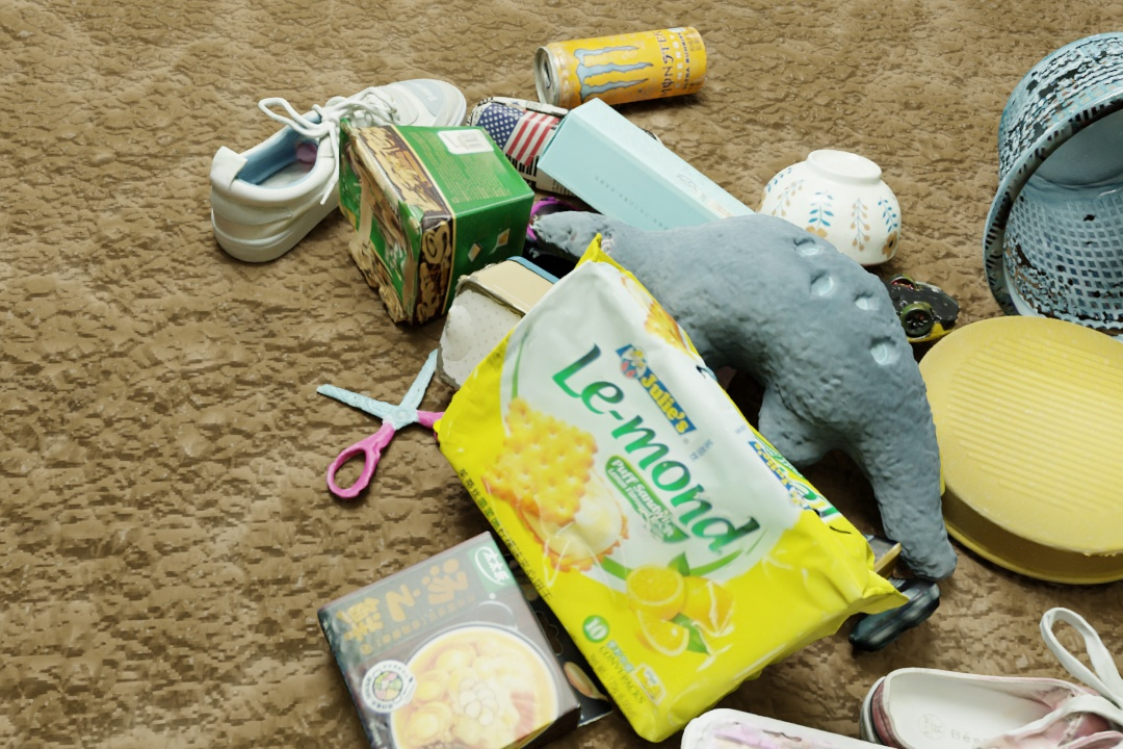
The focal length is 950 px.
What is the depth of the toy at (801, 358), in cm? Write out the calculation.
Edge pixels: (539, 216), (948, 578)
Actual size across the line of sight ≈ 35.2 cm
Size in the image = √((948 − 539)² + (578 − 216)²) = 546 px
Depth = focal length × actual size / size in the image = 950 × 35.2 / 546 = 61.2 cm
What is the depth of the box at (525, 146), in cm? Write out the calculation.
Edge pixels: (466, 118), (564, 118)
Actual size across the line of sight ≈ 7.9 cm
Size in the image = 564 − 466 = 98 px
Depth = focal length × actual size / size in the image = 950 × 7.9 / 98 = 76.6 cm
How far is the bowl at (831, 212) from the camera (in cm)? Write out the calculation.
Edge pixels: (767, 182), (896, 250)
Actual size across the line of sight ≈ 11.3 cm
Size in the image = √((896 − 767)² + (250 − 182)²) = 146 px
Depth = focal length × actual size / size in the image = 950 × 11.3 / 146 = 73.5 cm
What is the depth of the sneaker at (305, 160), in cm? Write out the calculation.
Edge pixels: (220, 246), (444, 81)
Actual size across the line of sight ≈ 21.3 cm
Size in the image = √((444 − 220)² + (246 − 81)²) = 278 px
Depth = focal length × actual size / size in the image = 950 × 21.3 / 278 = 72.8 cm
